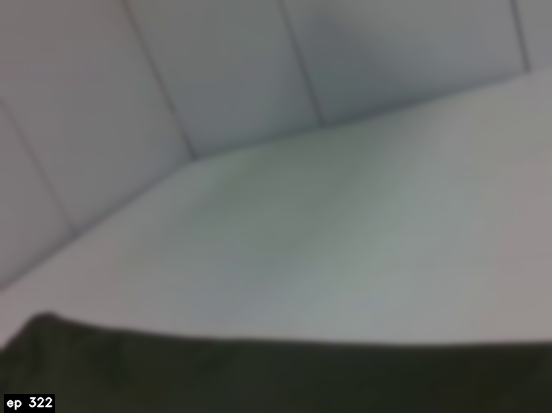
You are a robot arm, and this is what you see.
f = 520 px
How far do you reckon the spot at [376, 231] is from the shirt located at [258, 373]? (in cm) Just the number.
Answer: 22.5
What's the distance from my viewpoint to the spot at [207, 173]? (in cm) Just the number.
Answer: 115.0
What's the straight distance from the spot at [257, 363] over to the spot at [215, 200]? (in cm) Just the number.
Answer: 54.8
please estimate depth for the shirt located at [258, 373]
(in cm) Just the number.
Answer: 40.0
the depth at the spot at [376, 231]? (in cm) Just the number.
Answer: 56.1
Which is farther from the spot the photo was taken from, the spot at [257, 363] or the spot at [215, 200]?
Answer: spot at [215, 200]
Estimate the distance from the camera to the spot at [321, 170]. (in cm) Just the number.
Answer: 84.9
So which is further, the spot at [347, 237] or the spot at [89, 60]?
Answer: spot at [89, 60]
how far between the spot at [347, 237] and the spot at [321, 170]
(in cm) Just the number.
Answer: 28.7
